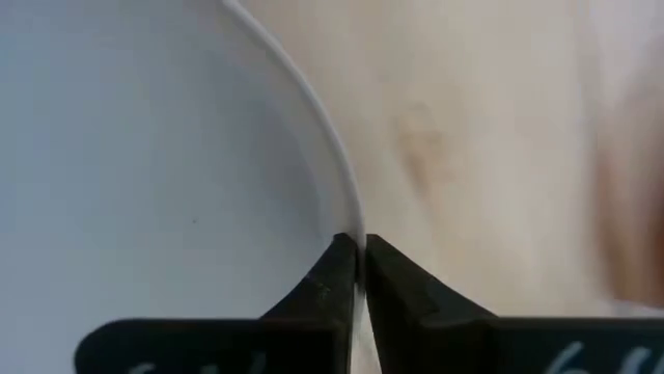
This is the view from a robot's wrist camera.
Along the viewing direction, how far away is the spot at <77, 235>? 11.4 cm
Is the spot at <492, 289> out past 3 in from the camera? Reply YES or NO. YES
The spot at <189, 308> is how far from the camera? 13.1 cm
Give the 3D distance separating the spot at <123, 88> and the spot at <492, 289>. 17.8 cm
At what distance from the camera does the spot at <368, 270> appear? 9.0 cm
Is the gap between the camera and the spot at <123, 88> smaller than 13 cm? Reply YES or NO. YES
